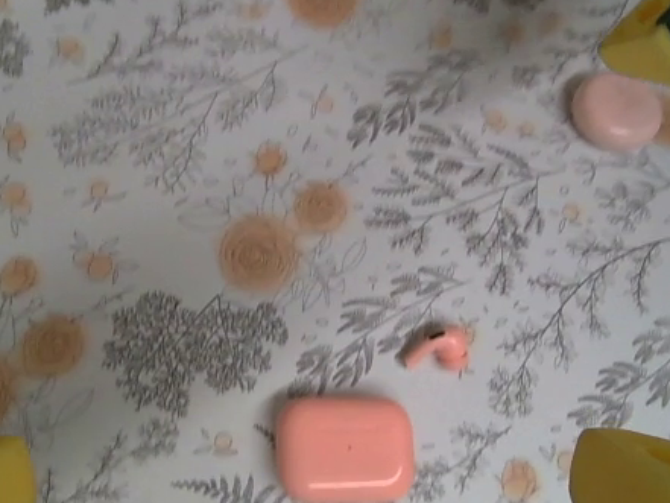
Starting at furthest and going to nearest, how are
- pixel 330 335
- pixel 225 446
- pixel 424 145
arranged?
1. pixel 424 145
2. pixel 330 335
3. pixel 225 446

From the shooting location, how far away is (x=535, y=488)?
0.279m

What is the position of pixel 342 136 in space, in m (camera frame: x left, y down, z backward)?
(-0.004, -0.064, -0.331)

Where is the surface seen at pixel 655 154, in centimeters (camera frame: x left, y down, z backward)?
(-18.8, -5.7, -35.9)

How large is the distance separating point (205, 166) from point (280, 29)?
0.338 feet

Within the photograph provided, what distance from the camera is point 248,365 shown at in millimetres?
277

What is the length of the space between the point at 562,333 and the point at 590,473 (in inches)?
9.13

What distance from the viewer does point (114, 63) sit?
0.325 m

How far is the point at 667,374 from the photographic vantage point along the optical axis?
1.014 feet

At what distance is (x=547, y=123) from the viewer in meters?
0.355

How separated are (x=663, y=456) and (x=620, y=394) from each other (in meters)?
0.245

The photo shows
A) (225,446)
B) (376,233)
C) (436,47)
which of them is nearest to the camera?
(225,446)

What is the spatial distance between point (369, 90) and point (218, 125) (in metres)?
0.091

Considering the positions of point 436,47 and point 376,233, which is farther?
point 436,47

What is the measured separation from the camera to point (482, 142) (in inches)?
13.51

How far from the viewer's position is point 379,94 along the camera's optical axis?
0.344m

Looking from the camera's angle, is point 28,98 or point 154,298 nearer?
point 154,298

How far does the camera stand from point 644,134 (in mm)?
343

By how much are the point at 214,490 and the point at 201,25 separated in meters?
0.256

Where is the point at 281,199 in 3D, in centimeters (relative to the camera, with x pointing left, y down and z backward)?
(2.8, -2.7, -31.1)

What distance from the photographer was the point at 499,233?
32.4cm

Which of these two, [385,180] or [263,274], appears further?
[385,180]

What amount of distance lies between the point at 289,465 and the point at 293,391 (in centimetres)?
3.8
